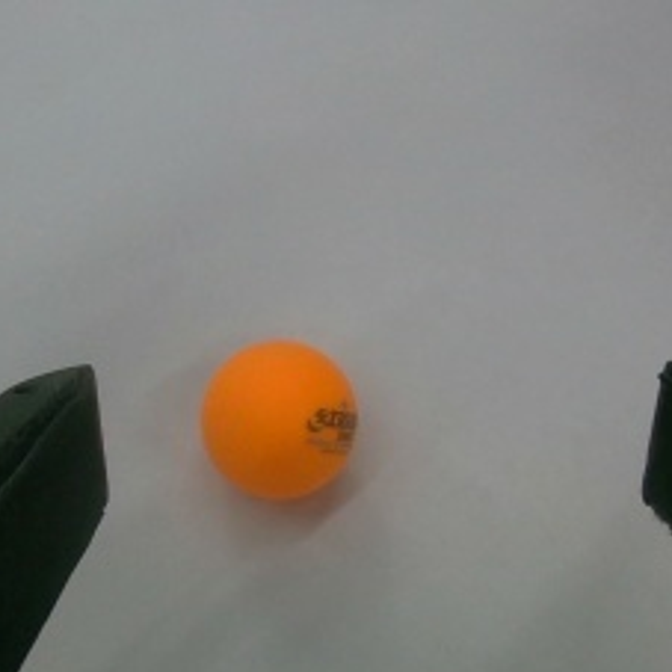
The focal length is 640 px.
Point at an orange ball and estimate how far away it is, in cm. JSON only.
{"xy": [279, 421], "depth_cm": 14.8}
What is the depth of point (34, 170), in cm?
22.7
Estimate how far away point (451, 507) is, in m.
0.180
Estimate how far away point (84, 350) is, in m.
0.192
